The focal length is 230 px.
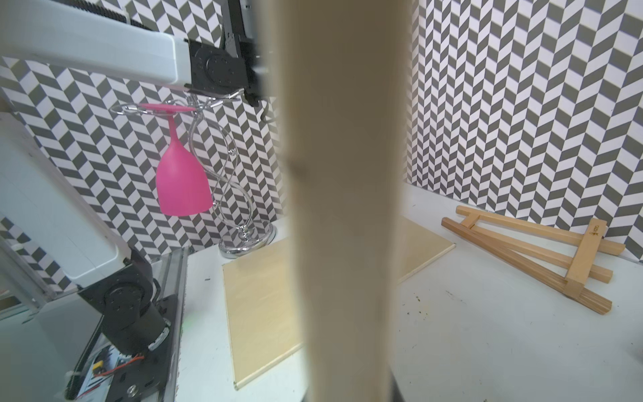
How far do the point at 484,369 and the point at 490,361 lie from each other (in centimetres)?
1.4

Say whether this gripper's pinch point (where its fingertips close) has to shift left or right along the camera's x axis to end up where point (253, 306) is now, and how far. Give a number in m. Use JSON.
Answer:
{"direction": "left", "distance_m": 0.141}

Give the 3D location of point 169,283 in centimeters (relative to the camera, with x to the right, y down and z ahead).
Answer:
(-35.1, 15.9, 49.3)

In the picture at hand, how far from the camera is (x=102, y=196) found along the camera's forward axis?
50.9 centimetres

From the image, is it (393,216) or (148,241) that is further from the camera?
(148,241)

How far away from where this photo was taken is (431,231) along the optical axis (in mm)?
526

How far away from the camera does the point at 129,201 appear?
0.537m

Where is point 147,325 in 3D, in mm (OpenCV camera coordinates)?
(-280, 172, 346)

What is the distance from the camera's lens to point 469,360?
28.3cm

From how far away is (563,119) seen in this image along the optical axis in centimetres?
39.9

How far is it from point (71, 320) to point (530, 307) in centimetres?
80.4

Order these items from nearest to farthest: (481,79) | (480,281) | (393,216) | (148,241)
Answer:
(393,216)
(480,281)
(481,79)
(148,241)

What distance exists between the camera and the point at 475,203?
0.582 metres

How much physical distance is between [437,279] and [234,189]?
0.550m

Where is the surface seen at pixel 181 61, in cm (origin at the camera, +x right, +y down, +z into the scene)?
(-20.7, -18.8, 31.4)

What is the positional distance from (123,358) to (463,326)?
511mm

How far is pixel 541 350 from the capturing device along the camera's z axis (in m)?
0.280

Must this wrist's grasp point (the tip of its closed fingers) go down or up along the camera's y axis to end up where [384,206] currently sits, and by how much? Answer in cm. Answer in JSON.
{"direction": "up", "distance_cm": 5.1}

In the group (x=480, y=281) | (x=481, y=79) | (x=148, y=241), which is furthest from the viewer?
(x=148, y=241)

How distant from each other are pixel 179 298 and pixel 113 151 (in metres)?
0.338

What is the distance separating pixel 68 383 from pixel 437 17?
942 millimetres

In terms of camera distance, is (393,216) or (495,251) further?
(495,251)

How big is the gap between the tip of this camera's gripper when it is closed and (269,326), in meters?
0.319

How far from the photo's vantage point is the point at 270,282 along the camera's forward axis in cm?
44.8

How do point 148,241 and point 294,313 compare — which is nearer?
point 294,313

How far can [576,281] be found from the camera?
1.050 feet

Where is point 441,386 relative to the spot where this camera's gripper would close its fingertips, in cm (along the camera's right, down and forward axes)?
(12.7, 14.8, 17.1)
